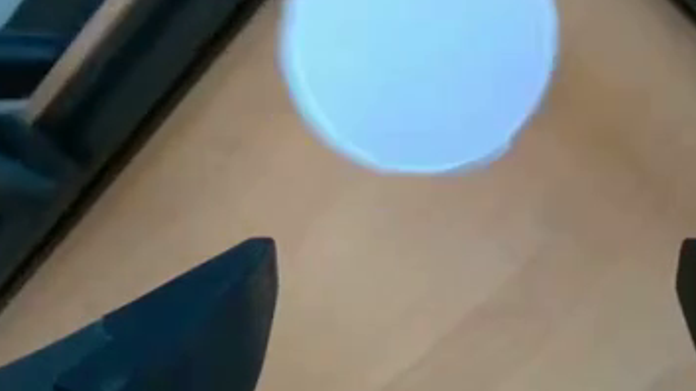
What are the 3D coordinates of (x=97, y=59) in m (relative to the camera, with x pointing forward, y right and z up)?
(0.174, -0.066, 0.036)

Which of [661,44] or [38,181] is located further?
[38,181]

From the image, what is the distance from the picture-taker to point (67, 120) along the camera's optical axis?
18.1 cm

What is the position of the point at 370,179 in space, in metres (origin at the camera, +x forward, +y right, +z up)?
(0.178, 0.007, 0.005)

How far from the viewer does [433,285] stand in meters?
0.178

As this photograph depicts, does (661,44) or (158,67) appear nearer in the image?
(661,44)

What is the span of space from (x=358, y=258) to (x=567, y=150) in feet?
0.215

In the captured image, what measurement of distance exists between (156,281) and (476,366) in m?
0.100

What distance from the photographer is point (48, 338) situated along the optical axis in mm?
221

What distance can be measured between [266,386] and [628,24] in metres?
0.146

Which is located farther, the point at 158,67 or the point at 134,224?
the point at 134,224

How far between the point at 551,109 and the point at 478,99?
6.8 cm

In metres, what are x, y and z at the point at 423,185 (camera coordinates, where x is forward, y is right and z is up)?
(0.173, 0.021, 0.003)

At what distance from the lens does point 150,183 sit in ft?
0.654

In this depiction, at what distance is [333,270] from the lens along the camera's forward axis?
18.6 centimetres

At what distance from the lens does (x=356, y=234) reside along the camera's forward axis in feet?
0.597

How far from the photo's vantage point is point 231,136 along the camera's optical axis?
0.619 ft

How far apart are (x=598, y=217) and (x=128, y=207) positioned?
13.8 centimetres

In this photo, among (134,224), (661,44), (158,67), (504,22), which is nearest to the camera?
(504,22)

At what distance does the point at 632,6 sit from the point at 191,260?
0.144 meters

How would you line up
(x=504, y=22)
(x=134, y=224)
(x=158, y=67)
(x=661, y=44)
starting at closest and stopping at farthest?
(x=504, y=22) < (x=661, y=44) < (x=158, y=67) < (x=134, y=224)

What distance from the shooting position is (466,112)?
0.330ft

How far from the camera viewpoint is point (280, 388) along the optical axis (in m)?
0.198
